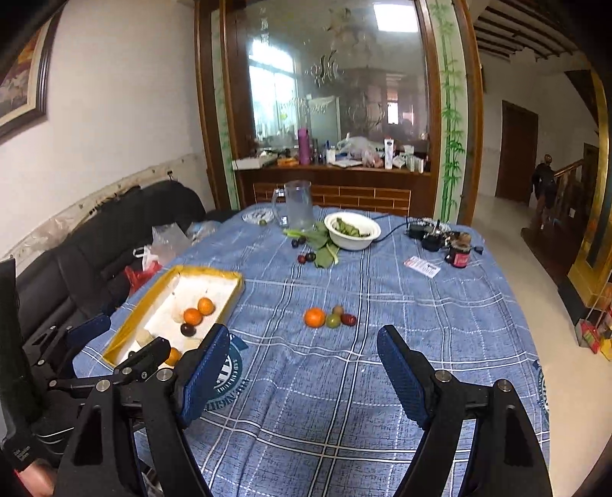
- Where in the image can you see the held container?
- I can't tell, because I don't see any held container.
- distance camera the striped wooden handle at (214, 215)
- I don't see the striped wooden handle anywhere in the frame.
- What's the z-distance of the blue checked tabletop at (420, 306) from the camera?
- roughly 0.415 meters
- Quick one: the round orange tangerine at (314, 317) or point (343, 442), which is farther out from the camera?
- the round orange tangerine at (314, 317)
